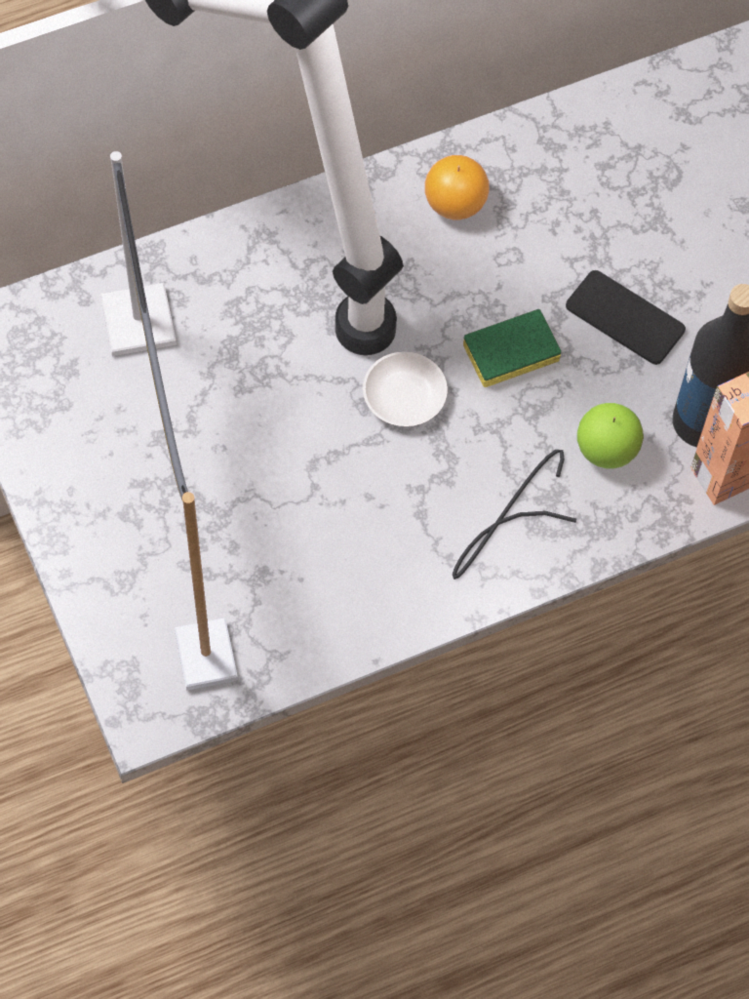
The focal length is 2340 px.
Give me the range from the camera to the phone at (625, 317).
[A] 5.1 m
[B] 2.9 m
B

Give me the depth of the sponge at (511, 347).
[A] 2.9 m
[B] 1.4 m
A

What is the distance between the camera and the bowl at (405, 388)?
[A] 0.7 m
[B] 1.4 m
[C] 2.9 m
C

I need to know which is nearer the camera, pixel (11, 216) or pixel (194, 1).
[A] pixel (194, 1)
[B] pixel (11, 216)
A

Say the depth of pixel (552, 453).
[A] 12.9 m
[B] 2.8 m
[C] 6.0 m
[D] 1.3 m
B

Order pixel (146, 992) and pixel (388, 278) by distance to the camera: which is closest?
[A] pixel (388, 278)
[B] pixel (146, 992)
A

